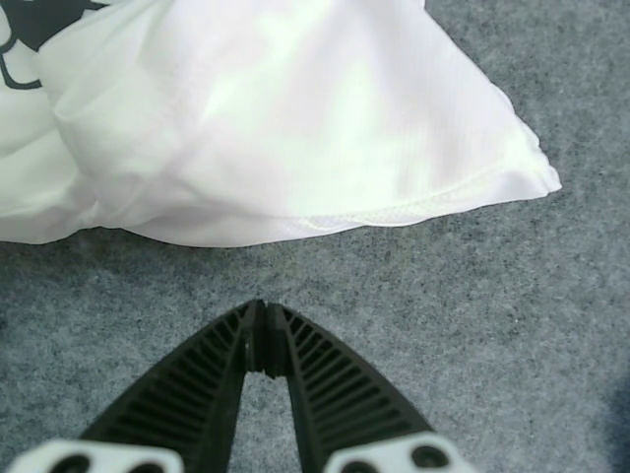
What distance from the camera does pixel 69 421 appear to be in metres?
0.17

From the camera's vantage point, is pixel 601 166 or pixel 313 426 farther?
pixel 601 166

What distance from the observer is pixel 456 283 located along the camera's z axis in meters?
0.17

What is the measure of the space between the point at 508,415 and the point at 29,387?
0.18m

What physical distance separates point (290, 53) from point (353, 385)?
0.09m

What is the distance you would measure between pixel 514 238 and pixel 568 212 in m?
0.02

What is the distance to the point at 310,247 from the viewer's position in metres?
0.17

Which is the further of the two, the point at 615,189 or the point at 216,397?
the point at 615,189

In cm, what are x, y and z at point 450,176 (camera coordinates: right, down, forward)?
(3.7, -1.7, 12.9)

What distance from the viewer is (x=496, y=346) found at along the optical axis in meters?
0.18

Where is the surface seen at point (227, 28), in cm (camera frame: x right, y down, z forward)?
(-2.6, -5.8, 12.3)

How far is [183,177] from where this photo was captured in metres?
0.13

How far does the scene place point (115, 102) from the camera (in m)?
0.12

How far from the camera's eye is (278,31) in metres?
0.13

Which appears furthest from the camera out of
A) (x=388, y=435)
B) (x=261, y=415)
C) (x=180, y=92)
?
(x=261, y=415)

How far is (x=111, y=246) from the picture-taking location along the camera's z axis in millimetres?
168

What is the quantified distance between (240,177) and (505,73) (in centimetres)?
11.5

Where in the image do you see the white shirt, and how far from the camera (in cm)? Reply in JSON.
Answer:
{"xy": [265, 117], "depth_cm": 12.9}
